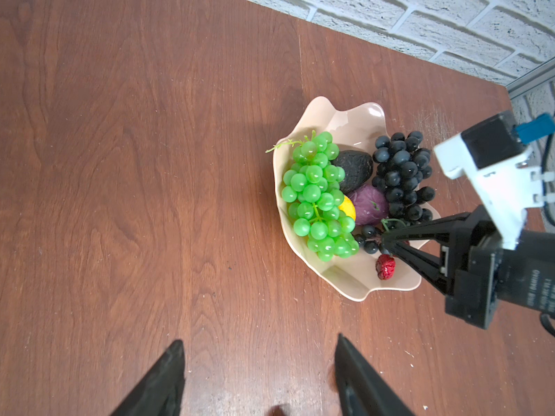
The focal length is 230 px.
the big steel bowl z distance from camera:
not visible
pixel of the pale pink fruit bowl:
(357, 129)
